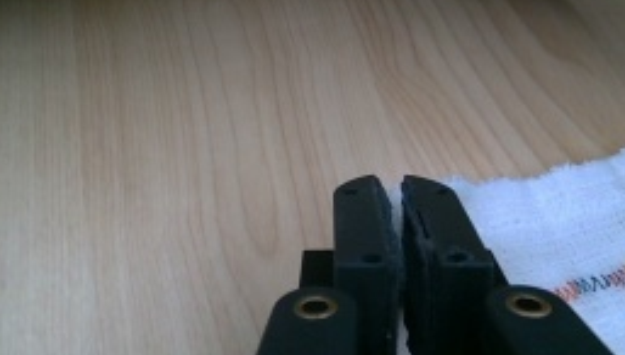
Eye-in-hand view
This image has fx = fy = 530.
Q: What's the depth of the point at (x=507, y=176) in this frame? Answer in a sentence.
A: The distance between the lens and the point at (x=507, y=176) is 16.2cm.
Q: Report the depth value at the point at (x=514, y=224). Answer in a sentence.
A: The camera sees the point at (x=514, y=224) at a depth of 14.3cm.
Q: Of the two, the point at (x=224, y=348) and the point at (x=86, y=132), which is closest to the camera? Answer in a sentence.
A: In this photo, of the point at (x=224, y=348) and the point at (x=86, y=132), the one closer to the camera is the point at (x=224, y=348).
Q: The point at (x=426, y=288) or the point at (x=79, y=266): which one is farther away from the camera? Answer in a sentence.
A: Between the point at (x=426, y=288) and the point at (x=79, y=266), the greater distance from the camera belongs to the point at (x=79, y=266).
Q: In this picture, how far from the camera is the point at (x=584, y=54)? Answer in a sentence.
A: The depth at the point at (x=584, y=54) is 19.7cm.
